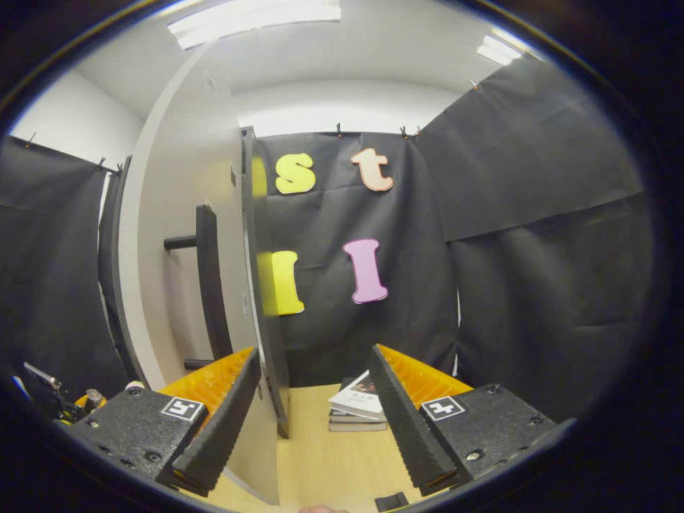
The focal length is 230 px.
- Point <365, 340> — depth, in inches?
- Roughly 33.9 inches.
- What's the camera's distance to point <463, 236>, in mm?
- Roughly 850 millimeters.
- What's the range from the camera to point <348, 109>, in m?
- Roughly 1.064 meters.
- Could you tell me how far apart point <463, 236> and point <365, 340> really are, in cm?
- Roughly 62.6 centimeters.
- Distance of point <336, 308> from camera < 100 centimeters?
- Yes.
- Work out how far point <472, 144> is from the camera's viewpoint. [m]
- Roughly 0.700 meters.
